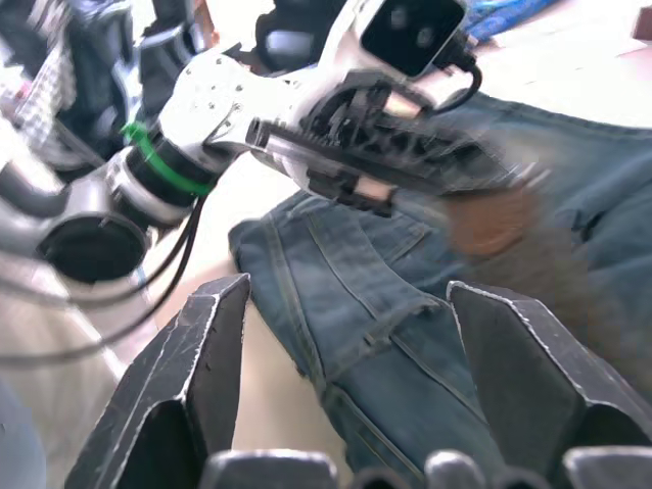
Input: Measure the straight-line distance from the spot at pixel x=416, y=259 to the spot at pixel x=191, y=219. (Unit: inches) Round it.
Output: 7 in
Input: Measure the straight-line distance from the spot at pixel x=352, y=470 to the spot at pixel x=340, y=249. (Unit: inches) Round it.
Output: 7 in
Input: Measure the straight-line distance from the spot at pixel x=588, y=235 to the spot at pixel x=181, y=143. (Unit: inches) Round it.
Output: 11 in
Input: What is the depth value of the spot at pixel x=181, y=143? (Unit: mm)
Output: 253 mm
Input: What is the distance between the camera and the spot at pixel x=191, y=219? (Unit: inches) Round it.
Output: 12 in
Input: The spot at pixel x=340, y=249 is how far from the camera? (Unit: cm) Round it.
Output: 35 cm
